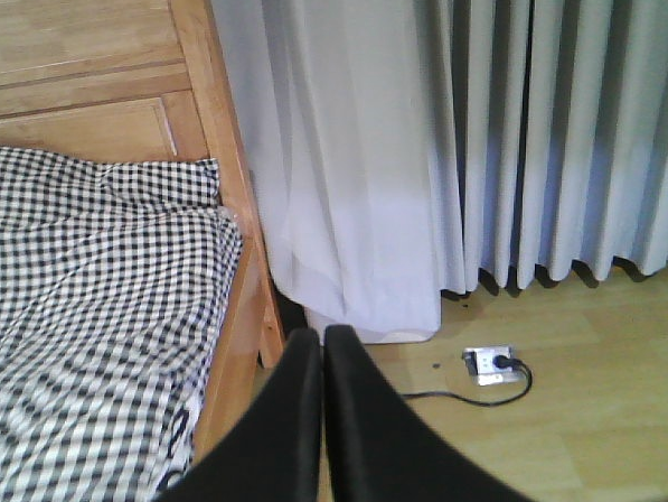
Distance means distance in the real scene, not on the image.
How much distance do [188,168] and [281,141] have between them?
0.23 metres

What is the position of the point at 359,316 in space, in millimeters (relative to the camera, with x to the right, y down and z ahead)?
(63, 162, 1383)

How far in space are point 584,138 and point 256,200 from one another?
0.81 metres

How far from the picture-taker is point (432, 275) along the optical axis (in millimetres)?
1376

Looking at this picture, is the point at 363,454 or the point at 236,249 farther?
the point at 236,249

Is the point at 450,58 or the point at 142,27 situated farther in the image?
the point at 450,58

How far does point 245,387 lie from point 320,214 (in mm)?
435

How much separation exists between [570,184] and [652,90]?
0.922 feet

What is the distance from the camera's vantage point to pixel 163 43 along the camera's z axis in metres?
1.04

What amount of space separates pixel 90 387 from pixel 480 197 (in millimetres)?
1069

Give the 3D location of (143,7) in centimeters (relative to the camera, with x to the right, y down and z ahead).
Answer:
(-35.3, -45.3, 100.9)

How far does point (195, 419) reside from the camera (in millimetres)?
730

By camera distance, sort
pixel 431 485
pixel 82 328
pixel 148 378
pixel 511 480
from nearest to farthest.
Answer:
pixel 431 485 < pixel 148 378 < pixel 82 328 < pixel 511 480

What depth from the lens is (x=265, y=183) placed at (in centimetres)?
127.5

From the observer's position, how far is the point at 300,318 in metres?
1.52

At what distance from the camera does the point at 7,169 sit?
104.2cm

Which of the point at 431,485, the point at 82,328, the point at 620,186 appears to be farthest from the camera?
the point at 620,186

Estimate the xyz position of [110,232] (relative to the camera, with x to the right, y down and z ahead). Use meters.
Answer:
(-0.408, -0.034, 1.002)

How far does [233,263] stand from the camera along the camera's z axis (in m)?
1.08

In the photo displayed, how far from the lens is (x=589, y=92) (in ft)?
4.28

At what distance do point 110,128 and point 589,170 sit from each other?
115.9cm

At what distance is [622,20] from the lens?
1.25m

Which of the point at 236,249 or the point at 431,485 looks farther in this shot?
the point at 236,249
